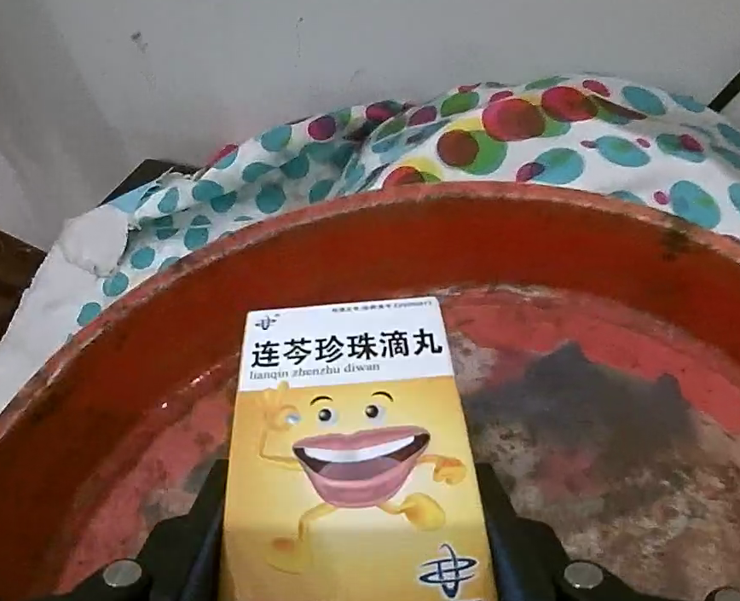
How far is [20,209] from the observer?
0.86m

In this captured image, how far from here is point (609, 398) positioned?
163 mm

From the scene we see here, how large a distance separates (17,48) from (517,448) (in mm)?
676

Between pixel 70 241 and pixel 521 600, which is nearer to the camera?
pixel 521 600

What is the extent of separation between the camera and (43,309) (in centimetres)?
39.4

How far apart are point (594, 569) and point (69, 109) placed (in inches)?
26.55

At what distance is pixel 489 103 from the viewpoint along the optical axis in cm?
23.6

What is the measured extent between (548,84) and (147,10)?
13.50 inches

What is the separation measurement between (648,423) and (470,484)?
9.6 centimetres

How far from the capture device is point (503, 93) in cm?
24.8

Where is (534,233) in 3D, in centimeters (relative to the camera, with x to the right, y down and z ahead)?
(5.7, -2.4, 17.5)

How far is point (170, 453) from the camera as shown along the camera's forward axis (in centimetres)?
15.7

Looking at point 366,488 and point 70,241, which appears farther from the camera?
point 70,241

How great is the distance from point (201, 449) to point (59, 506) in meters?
0.05

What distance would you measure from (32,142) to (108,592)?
785 mm

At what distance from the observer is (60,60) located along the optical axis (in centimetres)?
47.0

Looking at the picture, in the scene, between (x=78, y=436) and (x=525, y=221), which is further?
(x=525, y=221)

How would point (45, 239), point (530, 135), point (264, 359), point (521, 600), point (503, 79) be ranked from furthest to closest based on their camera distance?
1. point (45, 239)
2. point (503, 79)
3. point (530, 135)
4. point (264, 359)
5. point (521, 600)

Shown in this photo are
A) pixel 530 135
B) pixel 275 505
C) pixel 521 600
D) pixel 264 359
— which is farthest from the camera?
pixel 530 135

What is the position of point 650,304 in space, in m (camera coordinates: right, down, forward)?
(0.103, 0.000, 0.174)

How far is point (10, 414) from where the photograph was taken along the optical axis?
12.7cm

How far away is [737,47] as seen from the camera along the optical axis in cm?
20.9

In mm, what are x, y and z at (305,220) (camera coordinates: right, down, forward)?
(-20, -26, 166)
